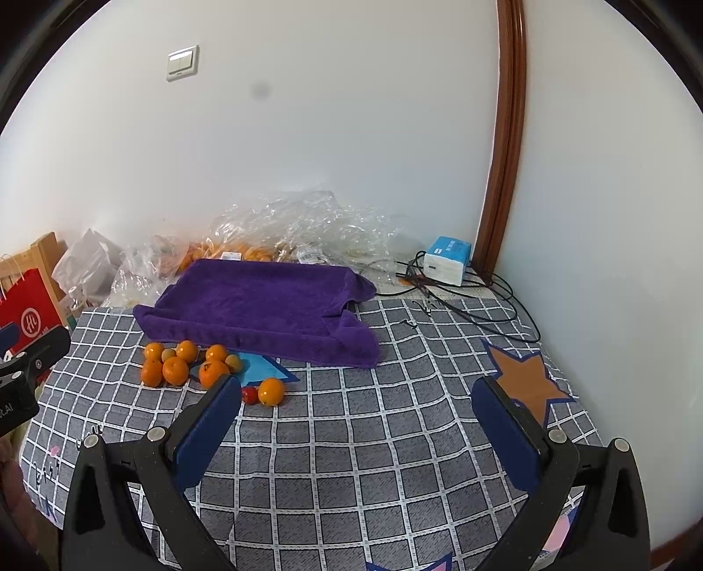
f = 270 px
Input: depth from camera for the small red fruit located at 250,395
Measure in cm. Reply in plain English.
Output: The small red fruit located at 250,395 sits 29.6 centimetres from the camera.
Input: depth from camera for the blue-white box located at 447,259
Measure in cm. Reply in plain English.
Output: The blue-white box located at 447,259 sits 54.1 centimetres from the camera.
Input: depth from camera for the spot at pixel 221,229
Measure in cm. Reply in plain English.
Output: The spot at pixel 221,229 sits 55.8 centimetres from the camera.
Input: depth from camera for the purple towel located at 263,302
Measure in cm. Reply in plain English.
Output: The purple towel located at 263,302 sits 46.0 centimetres from the camera.
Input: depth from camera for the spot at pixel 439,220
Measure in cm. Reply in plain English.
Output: The spot at pixel 439,220 sits 66.5 centimetres from the camera.
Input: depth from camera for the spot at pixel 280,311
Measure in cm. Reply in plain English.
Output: The spot at pixel 280,311 sits 44.3 centimetres from the camera.
